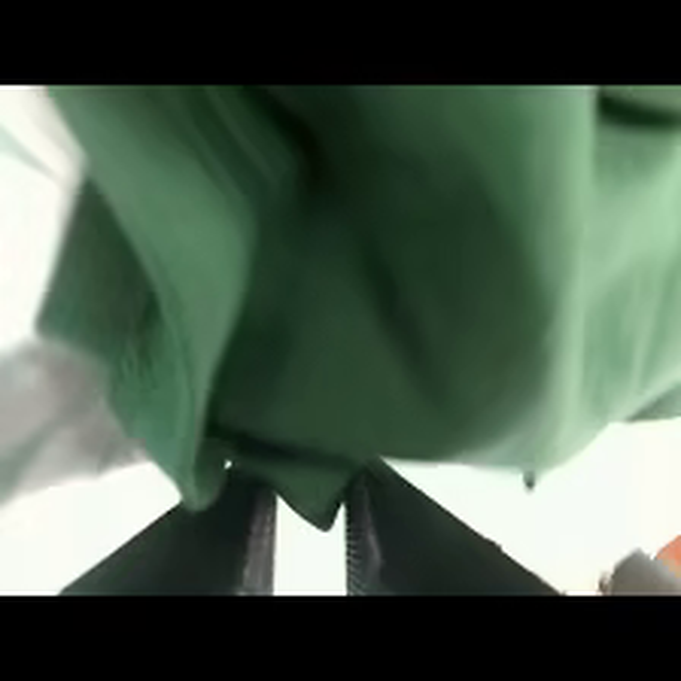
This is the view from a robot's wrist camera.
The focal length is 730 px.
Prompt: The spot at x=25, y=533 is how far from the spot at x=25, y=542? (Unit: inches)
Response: About 0.1 in.

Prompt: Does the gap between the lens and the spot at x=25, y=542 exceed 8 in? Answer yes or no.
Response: No.

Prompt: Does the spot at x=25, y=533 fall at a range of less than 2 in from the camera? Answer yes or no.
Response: No.

